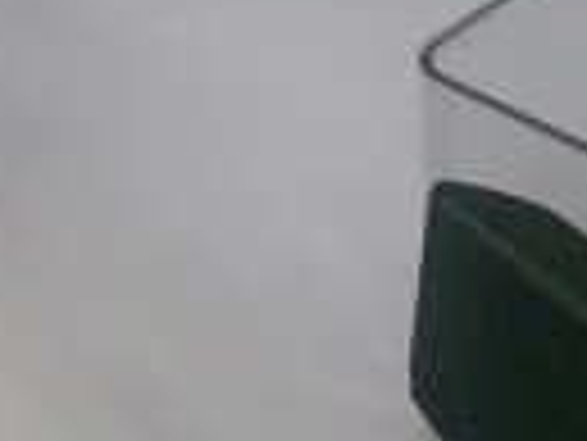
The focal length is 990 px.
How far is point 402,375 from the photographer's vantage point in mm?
248

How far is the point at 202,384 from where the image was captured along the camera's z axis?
0.25 m

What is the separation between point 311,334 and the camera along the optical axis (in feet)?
0.85

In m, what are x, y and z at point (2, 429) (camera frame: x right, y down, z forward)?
(-0.073, 0.053, 0.241)

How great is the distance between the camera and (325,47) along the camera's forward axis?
1.134 ft

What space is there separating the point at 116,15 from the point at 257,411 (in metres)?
0.19

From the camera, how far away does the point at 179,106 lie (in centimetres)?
33.0

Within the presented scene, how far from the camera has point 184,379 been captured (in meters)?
0.25

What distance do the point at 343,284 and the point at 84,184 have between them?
89mm

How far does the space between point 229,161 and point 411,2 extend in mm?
98

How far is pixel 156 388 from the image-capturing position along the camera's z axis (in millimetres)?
248

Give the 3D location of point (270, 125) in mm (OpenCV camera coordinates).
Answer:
(-8, -30, 318)

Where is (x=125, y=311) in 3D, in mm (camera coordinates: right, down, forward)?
(-46, 25, 266)

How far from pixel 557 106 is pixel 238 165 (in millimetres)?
124

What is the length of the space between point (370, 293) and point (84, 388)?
7.8 centimetres

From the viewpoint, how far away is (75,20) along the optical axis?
372 millimetres

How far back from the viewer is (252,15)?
0.36 m
